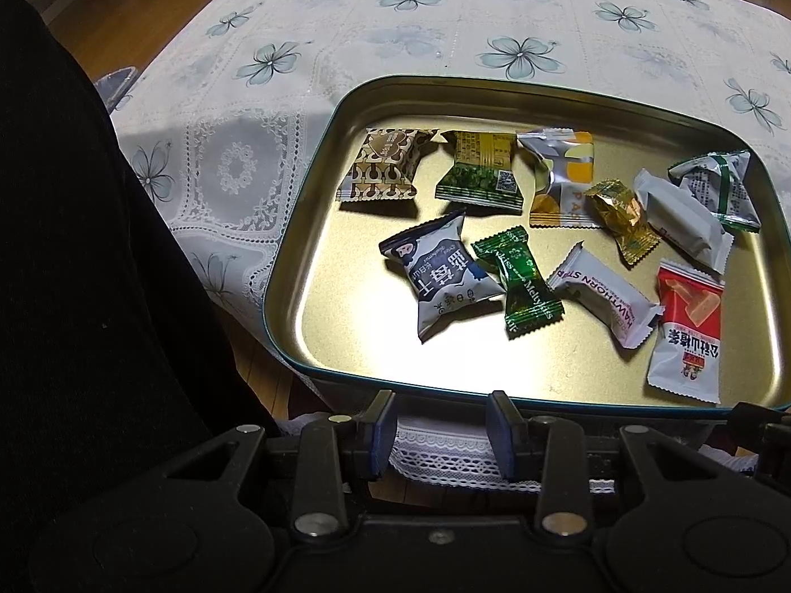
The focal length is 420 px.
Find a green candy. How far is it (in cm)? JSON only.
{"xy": [520, 282], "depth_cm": 21.8}
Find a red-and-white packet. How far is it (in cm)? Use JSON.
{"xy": [688, 332], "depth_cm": 20.2}
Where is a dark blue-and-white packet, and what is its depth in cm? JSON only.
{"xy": [441, 279], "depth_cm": 21.2}
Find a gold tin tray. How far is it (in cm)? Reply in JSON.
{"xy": [348, 346], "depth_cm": 22.5}
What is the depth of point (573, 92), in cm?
25.5
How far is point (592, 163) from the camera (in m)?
0.250
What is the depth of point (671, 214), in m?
0.227
